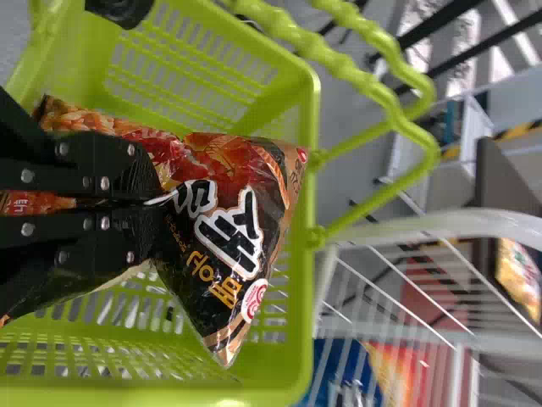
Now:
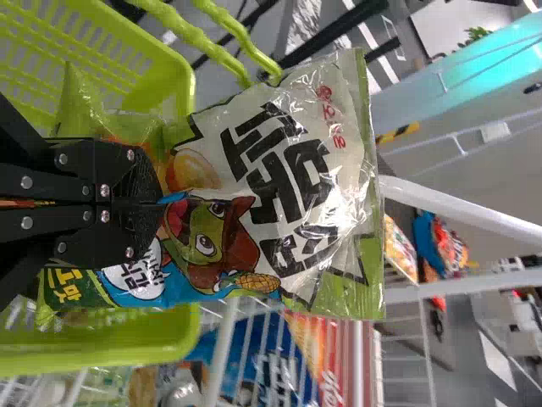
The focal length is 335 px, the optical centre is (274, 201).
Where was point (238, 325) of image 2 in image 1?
[316, 344]
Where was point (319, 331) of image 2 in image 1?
[407, 368]
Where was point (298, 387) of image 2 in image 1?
out of view
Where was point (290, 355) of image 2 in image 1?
[368, 394]
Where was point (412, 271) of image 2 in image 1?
[532, 300]
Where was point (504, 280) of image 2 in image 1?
out of view
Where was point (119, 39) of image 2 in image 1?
[217, 36]
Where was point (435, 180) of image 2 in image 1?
out of view
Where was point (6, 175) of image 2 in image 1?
on the gripper
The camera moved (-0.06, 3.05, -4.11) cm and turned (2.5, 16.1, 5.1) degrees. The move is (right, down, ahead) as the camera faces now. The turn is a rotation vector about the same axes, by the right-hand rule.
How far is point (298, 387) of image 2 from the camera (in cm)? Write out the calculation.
In image 1: out of view, so can't triangulate
Depth ≈ 40.2 cm
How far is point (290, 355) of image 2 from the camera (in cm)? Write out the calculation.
In image 1: (368, 394)
Lens distortion: small
Without the rotation = (368, 394) rotated by (-2.5, -16.1, -5.1) degrees = (290, 400)
Disparity in y = 400 − 355 = 45 px
Pixels from centre = 400 − 201 = 199 px
Depth = (focal length × move down − pixels from centre × move ahead) / disparity = (335 × 3.05 − 199 × (-4.11)) / 45 = (1021.75 − (-817.89)) / 45 = 1839.64 / 45 = 40.9 cm
